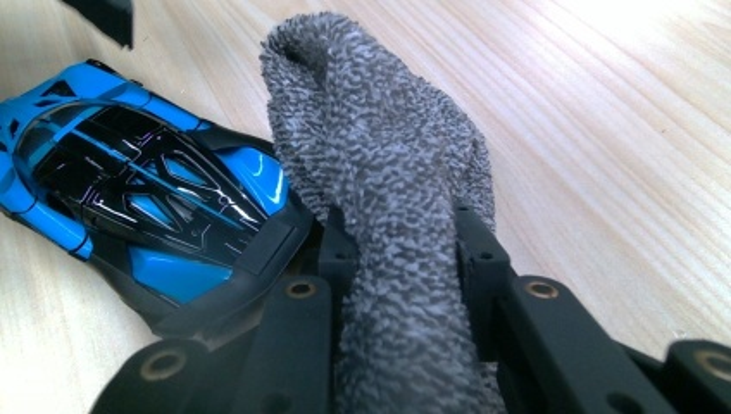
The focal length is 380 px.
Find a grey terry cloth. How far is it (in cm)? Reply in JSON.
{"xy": [381, 150], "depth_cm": 8.8}
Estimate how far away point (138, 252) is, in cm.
12.1
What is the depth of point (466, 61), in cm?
18.2
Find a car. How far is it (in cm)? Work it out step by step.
Position in the image: (150, 188)
Edge pixels: (85, 259), (198, 117)
Apparent span = sqrt((198 - 85)^2 + (259 - 117)^2) = 181 px
Real span ≈ 6.0 cm
Depth = focal length * real span / apparent span = 380 * 6.0 / 181 = 12.6 cm
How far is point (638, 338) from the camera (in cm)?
12.1
